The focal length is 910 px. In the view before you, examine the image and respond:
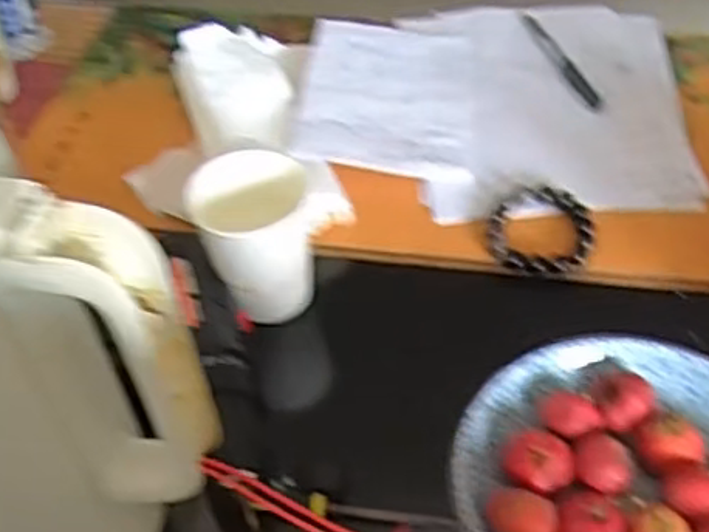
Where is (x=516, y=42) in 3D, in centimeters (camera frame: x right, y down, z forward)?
(13.1, -18.0, 74.0)

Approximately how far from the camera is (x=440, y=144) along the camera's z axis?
655 mm

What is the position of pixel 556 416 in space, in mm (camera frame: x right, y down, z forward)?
(105, 79, 472)

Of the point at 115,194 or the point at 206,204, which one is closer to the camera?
the point at 206,204

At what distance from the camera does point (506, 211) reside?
60.8cm

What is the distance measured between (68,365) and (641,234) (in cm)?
38.1

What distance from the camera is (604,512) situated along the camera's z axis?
1.399 feet

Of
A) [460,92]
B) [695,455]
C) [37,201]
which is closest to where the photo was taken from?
[37,201]

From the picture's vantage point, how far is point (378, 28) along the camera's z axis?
0.765 meters

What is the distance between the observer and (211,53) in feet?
2.235

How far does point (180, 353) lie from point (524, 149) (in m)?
0.350

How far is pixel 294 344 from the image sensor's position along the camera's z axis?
0.611 metres

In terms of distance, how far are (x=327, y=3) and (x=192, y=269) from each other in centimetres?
79.1

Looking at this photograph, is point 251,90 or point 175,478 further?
point 251,90

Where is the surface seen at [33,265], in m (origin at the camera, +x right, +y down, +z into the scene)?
(-0.110, 0.000, 0.315)

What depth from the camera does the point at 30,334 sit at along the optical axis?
0.340 meters

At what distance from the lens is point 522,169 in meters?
0.636

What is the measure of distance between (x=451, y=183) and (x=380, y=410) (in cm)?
19.2

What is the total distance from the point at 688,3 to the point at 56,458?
42.02 inches

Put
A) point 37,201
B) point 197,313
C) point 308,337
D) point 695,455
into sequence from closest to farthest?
point 37,201 < point 695,455 < point 197,313 < point 308,337

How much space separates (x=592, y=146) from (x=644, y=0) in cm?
65.9

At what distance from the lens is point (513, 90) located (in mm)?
693

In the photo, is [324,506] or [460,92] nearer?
[324,506]
